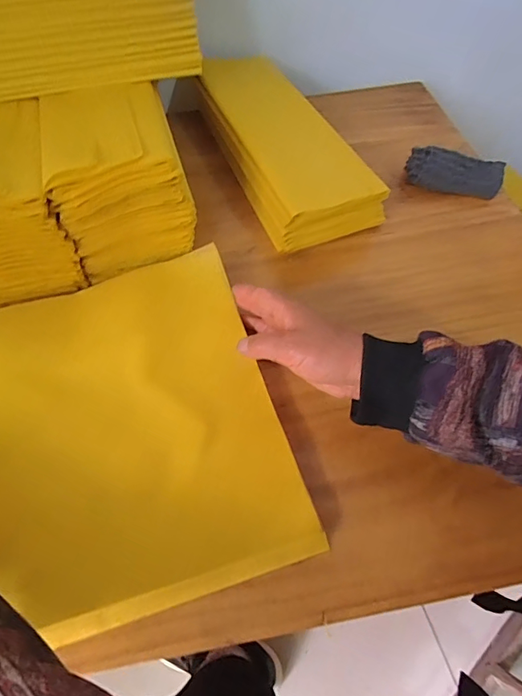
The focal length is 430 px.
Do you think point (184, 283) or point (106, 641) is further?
point (184, 283)

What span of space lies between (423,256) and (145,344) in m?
0.323

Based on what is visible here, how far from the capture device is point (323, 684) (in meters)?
0.662

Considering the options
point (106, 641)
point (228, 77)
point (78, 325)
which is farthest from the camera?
point (228, 77)

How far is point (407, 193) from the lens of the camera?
21.74 inches

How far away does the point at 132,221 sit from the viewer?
411mm

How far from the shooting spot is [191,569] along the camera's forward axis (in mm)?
309

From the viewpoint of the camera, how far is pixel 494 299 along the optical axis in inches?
18.45

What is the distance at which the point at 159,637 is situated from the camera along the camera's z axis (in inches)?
11.77

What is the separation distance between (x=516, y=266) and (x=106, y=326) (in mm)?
441

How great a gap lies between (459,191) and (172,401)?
434 millimetres

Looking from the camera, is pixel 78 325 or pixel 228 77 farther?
pixel 228 77

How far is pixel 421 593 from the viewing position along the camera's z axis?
0.325m

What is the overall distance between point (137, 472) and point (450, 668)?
0.646 m

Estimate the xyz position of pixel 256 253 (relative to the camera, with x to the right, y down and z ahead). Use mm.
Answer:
(-8, -108, 493)

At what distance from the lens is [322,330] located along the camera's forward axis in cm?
33.8

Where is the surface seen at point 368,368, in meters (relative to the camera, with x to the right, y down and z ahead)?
(0.080, 0.016, 0.329)

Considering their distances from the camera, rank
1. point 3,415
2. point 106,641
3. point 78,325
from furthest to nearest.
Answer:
point 78,325
point 3,415
point 106,641

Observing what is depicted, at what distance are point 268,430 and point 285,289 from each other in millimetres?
174

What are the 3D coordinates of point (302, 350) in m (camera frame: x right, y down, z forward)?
(0.030, 0.002, 0.328)

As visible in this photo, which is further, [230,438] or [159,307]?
[159,307]

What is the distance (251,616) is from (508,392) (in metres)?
0.242

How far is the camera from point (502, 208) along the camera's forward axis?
21.18 inches
